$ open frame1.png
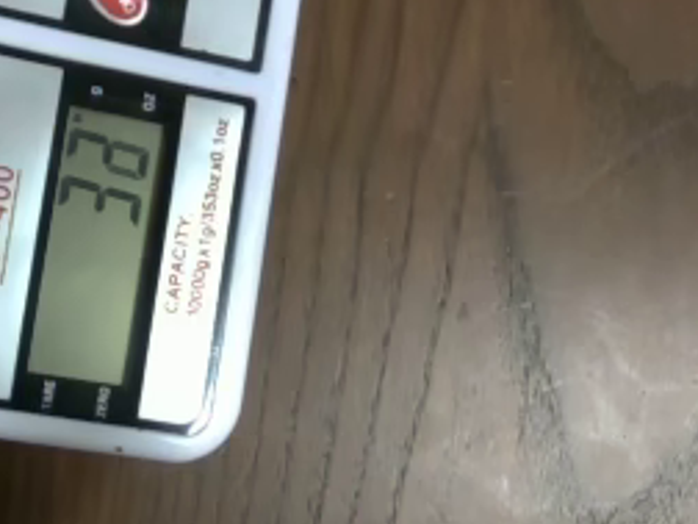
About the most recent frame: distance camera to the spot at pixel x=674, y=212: 0.225 m.
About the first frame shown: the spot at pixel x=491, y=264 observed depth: 0.211 m.
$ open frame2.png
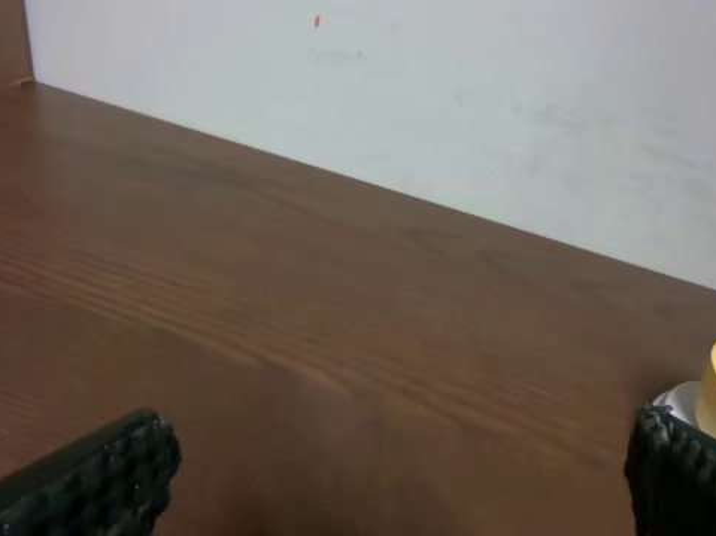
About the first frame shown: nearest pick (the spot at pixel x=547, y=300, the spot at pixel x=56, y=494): The spot at pixel x=56, y=494.
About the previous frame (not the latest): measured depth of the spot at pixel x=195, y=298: 0.175 m.
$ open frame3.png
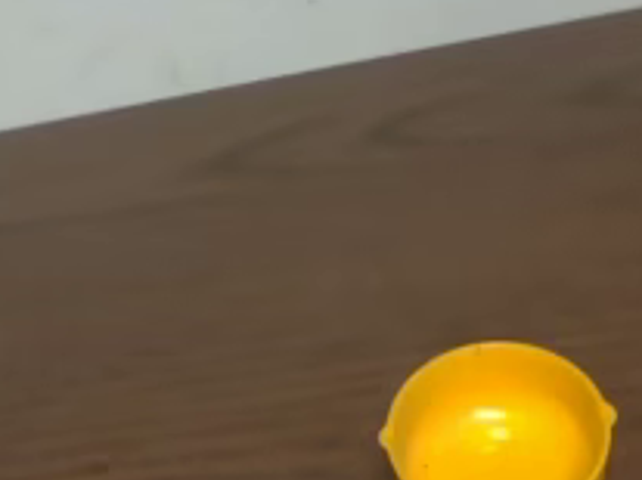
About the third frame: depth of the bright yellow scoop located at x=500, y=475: 0.314 m.
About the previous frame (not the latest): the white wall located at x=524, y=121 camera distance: 0.542 m.
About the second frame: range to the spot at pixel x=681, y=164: 0.520 m.
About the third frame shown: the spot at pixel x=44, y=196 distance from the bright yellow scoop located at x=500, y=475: 0.312 m.
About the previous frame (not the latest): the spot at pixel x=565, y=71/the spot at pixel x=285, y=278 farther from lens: The spot at pixel x=565, y=71.
